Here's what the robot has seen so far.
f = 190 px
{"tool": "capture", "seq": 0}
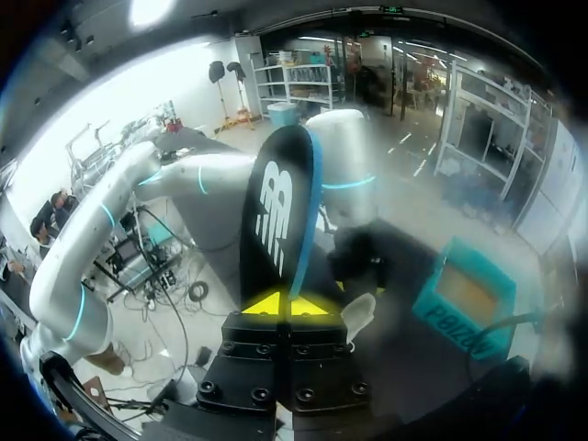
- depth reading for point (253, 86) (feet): 13.4
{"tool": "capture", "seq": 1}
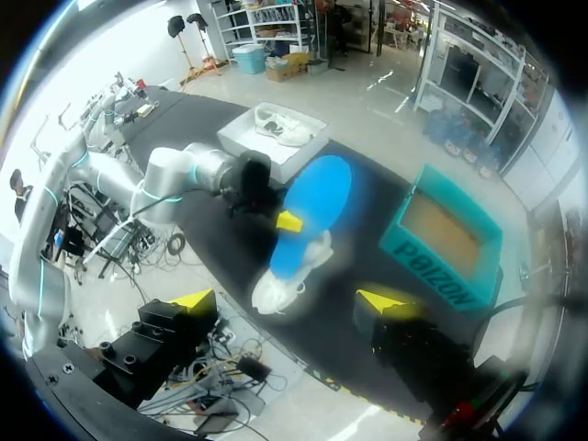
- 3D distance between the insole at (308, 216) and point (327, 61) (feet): 12.4
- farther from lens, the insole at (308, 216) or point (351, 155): point (351, 155)
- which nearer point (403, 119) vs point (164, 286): point (164, 286)
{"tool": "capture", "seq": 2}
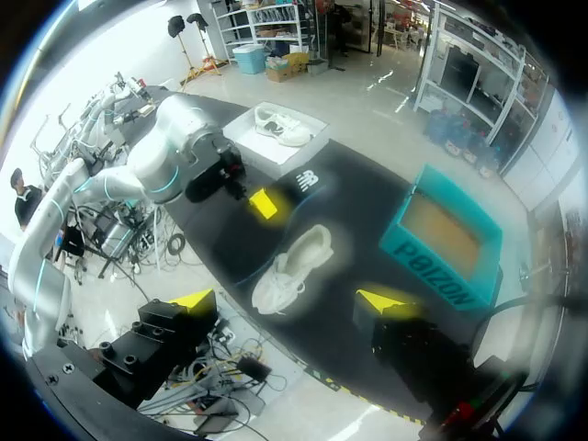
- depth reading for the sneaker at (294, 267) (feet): 1.6
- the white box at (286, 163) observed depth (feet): 2.0
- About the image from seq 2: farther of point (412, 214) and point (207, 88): point (207, 88)
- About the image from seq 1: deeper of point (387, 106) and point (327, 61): point (327, 61)
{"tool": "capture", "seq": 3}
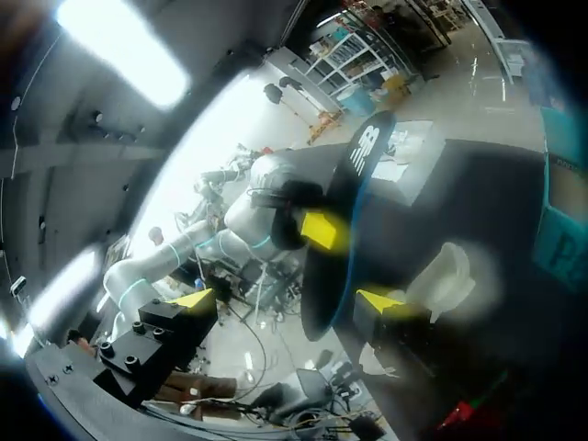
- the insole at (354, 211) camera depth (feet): 0.5
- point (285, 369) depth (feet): 4.3
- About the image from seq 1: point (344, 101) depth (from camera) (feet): 7.1
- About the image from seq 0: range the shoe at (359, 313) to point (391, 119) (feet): 17.1
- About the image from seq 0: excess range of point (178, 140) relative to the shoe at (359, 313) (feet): 5.9
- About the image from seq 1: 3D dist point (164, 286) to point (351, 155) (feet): 5.4
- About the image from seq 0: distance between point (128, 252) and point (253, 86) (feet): 15.5
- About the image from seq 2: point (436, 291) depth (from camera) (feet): 1.5
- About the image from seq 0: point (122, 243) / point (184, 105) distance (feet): 11.3
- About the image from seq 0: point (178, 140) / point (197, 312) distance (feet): 7.5
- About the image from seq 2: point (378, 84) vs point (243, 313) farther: point (378, 84)
